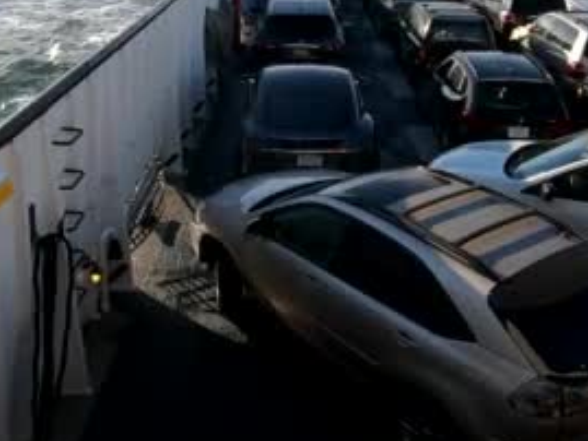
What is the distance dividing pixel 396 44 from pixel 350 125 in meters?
9.72

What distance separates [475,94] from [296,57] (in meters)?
3.69

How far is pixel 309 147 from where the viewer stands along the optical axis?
28.8 feet

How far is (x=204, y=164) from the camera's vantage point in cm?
1071

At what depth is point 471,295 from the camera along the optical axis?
183 inches

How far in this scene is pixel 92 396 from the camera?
5.96 metres

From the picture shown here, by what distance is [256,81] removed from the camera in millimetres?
10250

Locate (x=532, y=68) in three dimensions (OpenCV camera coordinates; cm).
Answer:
(308, -196, 1043)

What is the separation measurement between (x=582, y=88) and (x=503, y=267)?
8505mm

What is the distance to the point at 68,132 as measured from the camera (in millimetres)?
5906

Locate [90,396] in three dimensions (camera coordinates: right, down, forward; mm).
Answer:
(-1429, 1237, 5947)

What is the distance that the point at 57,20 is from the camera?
27.9 meters

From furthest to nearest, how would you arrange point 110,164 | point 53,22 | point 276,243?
point 53,22
point 110,164
point 276,243

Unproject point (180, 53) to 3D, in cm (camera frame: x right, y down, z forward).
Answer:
(-153, -227, 1112)

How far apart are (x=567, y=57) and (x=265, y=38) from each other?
4.79 m

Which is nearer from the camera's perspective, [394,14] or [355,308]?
[355,308]

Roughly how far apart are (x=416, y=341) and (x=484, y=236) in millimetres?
766

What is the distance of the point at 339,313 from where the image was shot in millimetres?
5467

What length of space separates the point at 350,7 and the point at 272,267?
20.2m

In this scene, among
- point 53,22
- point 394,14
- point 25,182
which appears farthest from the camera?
point 53,22

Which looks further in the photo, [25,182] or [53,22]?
[53,22]

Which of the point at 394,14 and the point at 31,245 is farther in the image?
the point at 394,14

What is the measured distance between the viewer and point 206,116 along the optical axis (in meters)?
12.5
